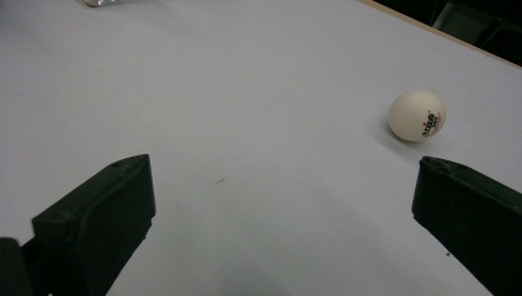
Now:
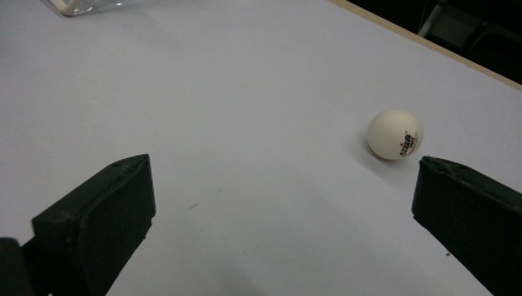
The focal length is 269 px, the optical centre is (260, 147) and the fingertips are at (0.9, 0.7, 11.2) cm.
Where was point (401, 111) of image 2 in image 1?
[424, 92]
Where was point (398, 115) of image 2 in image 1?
[420, 96]
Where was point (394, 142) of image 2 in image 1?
[416, 123]
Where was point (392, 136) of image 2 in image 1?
[413, 117]
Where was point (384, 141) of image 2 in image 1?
[406, 122]
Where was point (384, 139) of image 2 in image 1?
[405, 120]
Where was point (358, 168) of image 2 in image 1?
[379, 150]
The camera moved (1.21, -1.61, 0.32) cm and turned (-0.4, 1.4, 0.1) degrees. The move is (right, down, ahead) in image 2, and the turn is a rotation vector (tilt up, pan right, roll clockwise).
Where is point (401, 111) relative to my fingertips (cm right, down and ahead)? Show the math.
Match in image 1: (424, 92)
Lens distortion: small
Corrected for the turn = (424, 92) rotated by (0.4, -1.4, -0.1) degrees = (415, 91)
Parallax in y = 91 - 111 = -20 px
Pixels from centre = 91 - 147 = -56 px
Depth = (focal length * move down - pixels from centre * move ahead) / parallax = (269 * (-1.61) - (-56) * 0.32) / (-20) = (-433.09 - (-17.92)) / (-20) = -415.17 / (-20) = 20.8 cm
Right of the camera = (x - centre x) * depth / focal length = (401 - 260) * 20.8 / 269 = 10.9 cm
Down from the camera = (y - centre y) * depth / focal length = (111 - 147) * 20.8 / 269 = -2.8 cm
From the fingertips = (right, down, depth) - fingertips = (10.9, -2.8, 20.8) - (0.9, 0.7, 11.2) = (10.0, -3.5, 9.6) cm
If I closed now, would that point be between the fingertips? no
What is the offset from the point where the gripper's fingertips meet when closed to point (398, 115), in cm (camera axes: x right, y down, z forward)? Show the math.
Match in image 1: (420, 96)
Lens distortion: small
Corrected for the turn = (420, 96) rotated by (0.4, -1.4, -0.1) degrees = (411, 95)
Parallax in y = 95 - 115 = -20 px
Pixels from centre = 95 - 147 = -52 px
Depth = (focal length * move down - pixels from centre * move ahead) / parallax = (269 * (-1.61) - (-52) * 0.32) / (-20) = (-433.09 - (-16.64)) / (-20) = -416.45 / (-20) = 20.8 cm
Right of the camera = (x - centre x) * depth / focal length = (398 - 260) * 20.8 / 269 = 10.7 cm
Down from the camera = (y - centre y) * depth / focal length = (115 - 147) * 20.8 / 269 = -2.5 cm
From the fingertips = (right, down, depth) - fingertips = (10.7, -2.5, 20.8) - (0.9, 0.7, 11.2) = (9.8, -3.2, 9.6) cm
If I closed now, would that point be between the fingertips? no
